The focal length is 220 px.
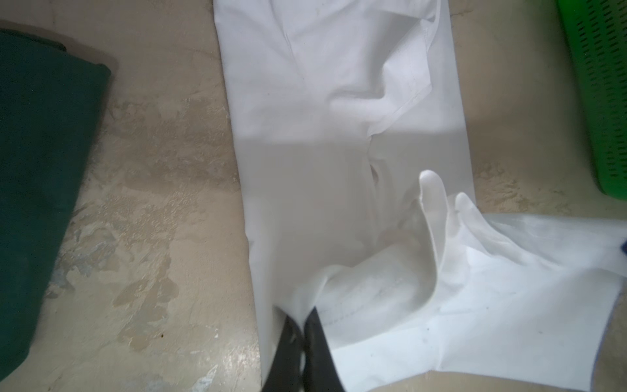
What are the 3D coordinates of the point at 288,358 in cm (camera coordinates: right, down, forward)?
(-0.4, 4.7, 6.6)

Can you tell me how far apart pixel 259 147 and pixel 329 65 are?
0.369ft

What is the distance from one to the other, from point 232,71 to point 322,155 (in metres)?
0.116

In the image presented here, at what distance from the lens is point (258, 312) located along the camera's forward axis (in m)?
0.205

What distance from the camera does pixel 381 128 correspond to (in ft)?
0.793

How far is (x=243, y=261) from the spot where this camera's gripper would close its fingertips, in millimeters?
124

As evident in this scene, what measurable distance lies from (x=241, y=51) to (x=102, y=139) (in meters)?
0.144

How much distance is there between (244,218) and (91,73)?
6.32 inches

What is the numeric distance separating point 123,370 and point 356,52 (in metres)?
0.352

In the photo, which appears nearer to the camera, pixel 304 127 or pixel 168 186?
pixel 168 186

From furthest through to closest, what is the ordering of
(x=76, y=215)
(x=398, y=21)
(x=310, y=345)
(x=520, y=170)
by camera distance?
1. (x=520, y=170)
2. (x=398, y=21)
3. (x=76, y=215)
4. (x=310, y=345)

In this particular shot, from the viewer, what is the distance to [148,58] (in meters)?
0.198

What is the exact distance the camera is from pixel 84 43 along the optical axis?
18.9 centimetres

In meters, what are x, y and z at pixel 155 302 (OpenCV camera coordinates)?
(-0.126, 0.090, 0.188)

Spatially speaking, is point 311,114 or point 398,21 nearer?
point 311,114

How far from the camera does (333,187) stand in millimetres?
226

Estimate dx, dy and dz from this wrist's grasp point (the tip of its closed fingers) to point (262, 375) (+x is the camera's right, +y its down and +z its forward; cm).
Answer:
(-3.6, 10.9, 10.8)

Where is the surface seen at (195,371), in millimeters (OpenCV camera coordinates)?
(-93, 148, 191)

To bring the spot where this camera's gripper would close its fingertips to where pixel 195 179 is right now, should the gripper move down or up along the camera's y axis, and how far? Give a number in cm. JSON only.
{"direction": "up", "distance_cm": 6.0}

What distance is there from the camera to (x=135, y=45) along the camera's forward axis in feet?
0.646

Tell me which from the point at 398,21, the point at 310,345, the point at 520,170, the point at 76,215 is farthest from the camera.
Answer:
the point at 520,170

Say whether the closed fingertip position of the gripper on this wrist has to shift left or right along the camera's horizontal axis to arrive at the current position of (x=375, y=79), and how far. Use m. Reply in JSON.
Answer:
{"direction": "right", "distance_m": 0.081}

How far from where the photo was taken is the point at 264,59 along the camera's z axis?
219 mm

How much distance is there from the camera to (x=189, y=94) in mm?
204

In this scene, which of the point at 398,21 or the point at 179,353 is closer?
the point at 179,353

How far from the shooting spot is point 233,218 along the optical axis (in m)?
0.205

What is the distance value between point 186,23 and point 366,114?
0.639 ft
